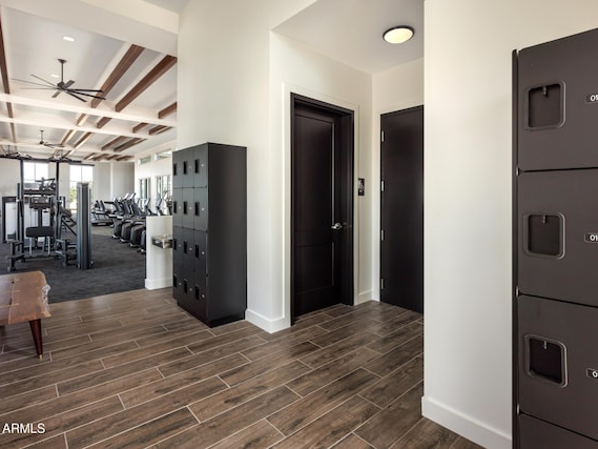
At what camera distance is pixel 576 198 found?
3.62ft

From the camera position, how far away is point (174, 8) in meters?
4.70

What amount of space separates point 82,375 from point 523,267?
2884 mm

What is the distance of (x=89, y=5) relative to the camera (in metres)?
4.04

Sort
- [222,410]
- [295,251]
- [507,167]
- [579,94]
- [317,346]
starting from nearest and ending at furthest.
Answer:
[579,94], [507,167], [222,410], [317,346], [295,251]

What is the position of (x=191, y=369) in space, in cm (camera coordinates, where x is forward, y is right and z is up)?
(264, -81, -110)

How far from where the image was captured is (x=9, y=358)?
285cm

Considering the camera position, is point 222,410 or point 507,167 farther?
point 222,410

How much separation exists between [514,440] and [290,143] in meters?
2.87

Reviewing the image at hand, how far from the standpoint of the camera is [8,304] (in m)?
2.81

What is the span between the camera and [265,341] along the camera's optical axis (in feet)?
10.4

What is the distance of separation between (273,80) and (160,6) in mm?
2565

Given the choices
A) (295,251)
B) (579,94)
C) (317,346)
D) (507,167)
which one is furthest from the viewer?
(295,251)

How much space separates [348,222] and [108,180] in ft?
63.0

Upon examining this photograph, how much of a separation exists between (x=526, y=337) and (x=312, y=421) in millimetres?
1316

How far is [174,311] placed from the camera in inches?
158

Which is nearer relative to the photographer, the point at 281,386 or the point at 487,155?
the point at 487,155

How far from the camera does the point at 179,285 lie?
419cm

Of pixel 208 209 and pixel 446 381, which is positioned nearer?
pixel 446 381

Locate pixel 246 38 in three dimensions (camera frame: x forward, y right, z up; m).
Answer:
(3.61, -0.54, 1.92)

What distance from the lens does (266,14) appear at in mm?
3298

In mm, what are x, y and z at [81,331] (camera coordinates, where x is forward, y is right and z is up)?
(3418, -2112, -1042)

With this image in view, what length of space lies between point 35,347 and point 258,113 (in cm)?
288
